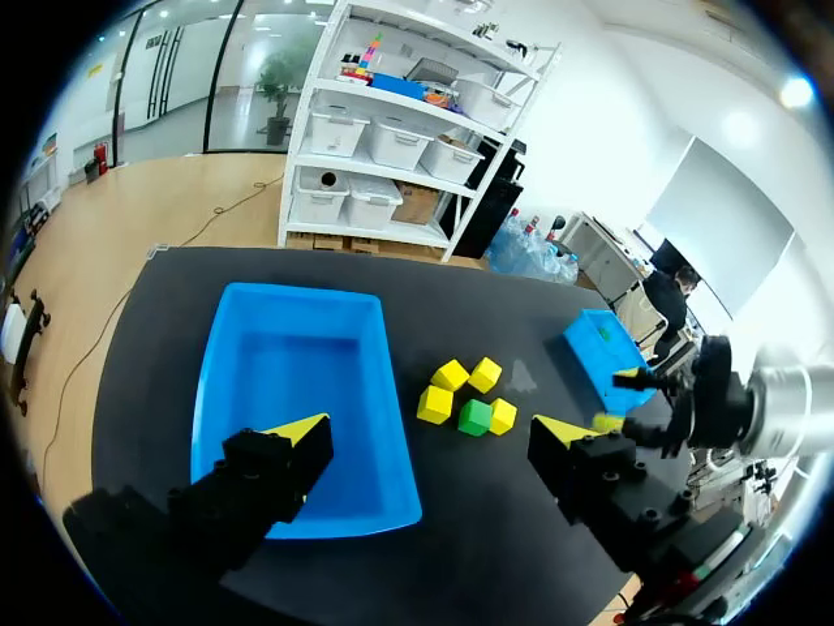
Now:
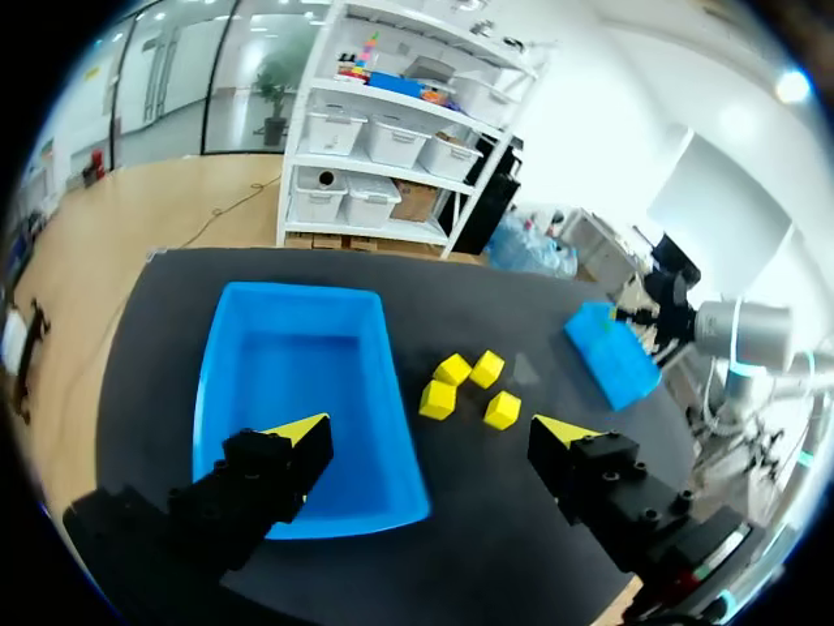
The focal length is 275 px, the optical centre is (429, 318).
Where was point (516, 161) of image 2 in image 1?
[519, 164]
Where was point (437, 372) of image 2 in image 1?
[435, 377]
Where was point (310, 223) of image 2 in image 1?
[312, 224]
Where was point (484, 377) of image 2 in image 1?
[482, 383]
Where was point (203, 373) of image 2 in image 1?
[203, 372]
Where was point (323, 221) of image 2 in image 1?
[325, 221]
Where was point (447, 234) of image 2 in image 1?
[448, 237]
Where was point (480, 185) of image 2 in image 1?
[481, 189]
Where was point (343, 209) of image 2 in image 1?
[345, 210]
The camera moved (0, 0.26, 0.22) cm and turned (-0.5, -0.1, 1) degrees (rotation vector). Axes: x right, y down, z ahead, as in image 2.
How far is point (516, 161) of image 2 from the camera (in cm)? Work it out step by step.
Same point in image 1: (519, 164)
Lens distortion: too large to triangulate
Depth by eye ≈ 167.9 cm
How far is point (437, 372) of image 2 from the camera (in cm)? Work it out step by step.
Same point in image 1: (435, 377)
Lens distortion: small
With the camera's turn undone = (435, 377) rotated by (0.5, 0.1, -1) degrees = (436, 374)
Parallax in y = 374 - 372 = 2 px, too small to triangulate
Depth by eye ≈ 32.6 cm
